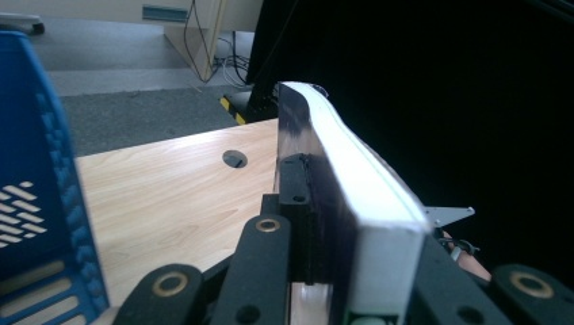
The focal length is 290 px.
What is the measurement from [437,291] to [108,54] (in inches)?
79.27

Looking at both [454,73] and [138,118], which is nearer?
[454,73]

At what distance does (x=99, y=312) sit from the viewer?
0.32m

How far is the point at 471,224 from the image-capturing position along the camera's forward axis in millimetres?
1185

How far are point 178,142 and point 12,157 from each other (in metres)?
0.32

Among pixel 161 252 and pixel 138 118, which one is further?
pixel 138 118

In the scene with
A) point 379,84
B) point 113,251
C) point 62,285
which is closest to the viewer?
point 62,285

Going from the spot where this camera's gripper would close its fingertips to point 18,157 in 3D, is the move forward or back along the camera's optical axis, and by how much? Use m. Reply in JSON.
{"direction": "forward", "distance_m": 0.121}

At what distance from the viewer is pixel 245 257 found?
62 mm

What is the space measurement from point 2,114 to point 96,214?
0.23m

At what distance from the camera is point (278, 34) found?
4.943 ft

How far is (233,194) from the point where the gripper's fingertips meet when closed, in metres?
0.41

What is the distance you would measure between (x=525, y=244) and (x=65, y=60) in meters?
2.21

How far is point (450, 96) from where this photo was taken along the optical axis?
1.16 metres

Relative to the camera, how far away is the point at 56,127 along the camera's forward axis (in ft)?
0.58

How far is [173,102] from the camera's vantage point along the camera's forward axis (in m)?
1.58

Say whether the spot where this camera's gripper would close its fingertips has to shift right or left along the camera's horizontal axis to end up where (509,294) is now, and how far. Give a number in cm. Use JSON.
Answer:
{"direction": "right", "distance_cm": 3.3}

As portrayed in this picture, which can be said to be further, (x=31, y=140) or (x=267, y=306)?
(x=31, y=140)

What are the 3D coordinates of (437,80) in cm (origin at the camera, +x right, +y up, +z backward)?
(60.8, 33.2, -118.4)

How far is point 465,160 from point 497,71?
34.1cm

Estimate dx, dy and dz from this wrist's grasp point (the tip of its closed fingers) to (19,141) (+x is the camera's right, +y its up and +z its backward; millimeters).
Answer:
(-218, 24, -113)

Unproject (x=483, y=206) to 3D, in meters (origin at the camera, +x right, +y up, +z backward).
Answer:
(0.762, -0.171, -1.134)

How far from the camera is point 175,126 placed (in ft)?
4.77

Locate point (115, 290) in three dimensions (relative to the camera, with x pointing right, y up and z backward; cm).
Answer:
(-20.5, -15.3, -34.7)

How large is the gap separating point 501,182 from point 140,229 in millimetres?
1187

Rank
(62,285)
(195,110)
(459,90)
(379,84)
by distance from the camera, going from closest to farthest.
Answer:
(62,285) < (459,90) < (379,84) < (195,110)

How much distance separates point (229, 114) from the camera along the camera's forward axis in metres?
1.68
